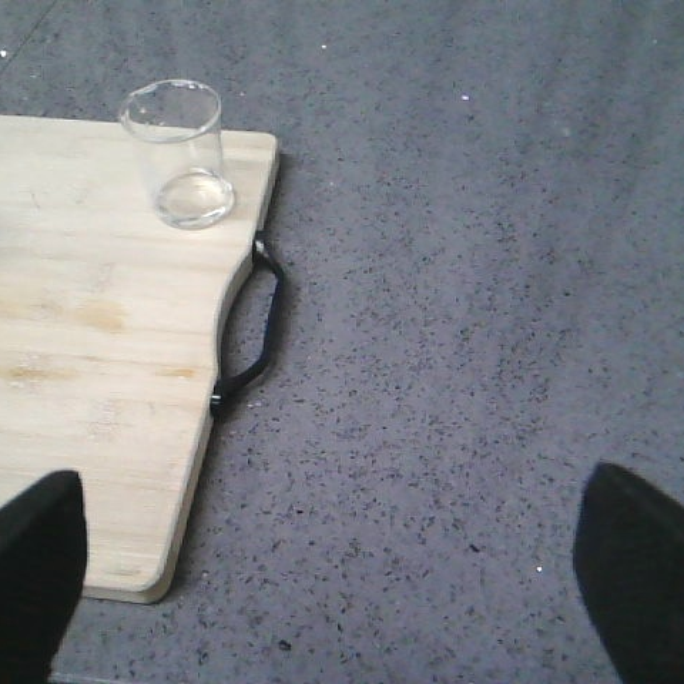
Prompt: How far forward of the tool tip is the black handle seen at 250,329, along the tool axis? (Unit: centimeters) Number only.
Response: 23.0

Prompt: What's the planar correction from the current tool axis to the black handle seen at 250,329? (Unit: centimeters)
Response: left 4.4, then down 5.3

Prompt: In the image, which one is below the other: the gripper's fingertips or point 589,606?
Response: point 589,606

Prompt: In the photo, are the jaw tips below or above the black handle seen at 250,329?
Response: below

